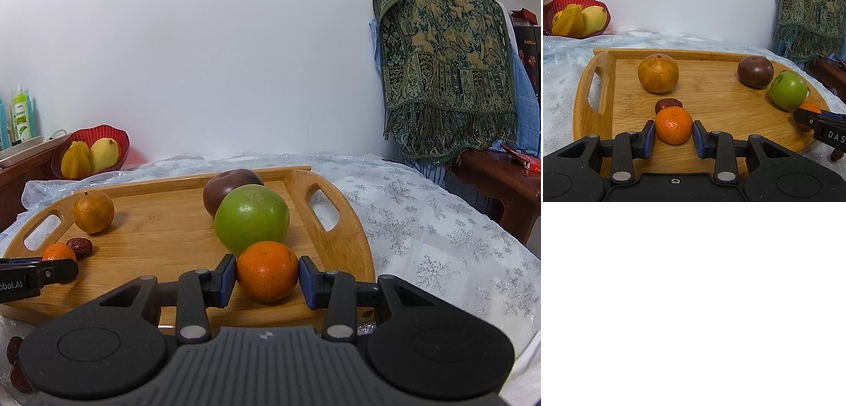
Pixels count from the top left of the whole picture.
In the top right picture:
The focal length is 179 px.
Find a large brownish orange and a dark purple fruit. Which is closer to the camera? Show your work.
Large brownish orange: at (658, 73), depth ≈ 21.1 cm
Dark purple fruit: at (755, 72), depth ≈ 26.6 cm
Compare the depths: 21.1 < 26.6
Closer: large brownish orange
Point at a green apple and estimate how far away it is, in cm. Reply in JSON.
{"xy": [789, 90], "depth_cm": 21.2}
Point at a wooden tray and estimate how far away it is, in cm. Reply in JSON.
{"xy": [592, 98], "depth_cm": 20.4}
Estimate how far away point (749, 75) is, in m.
0.270
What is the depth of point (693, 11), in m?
0.637
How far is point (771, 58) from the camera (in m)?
0.523
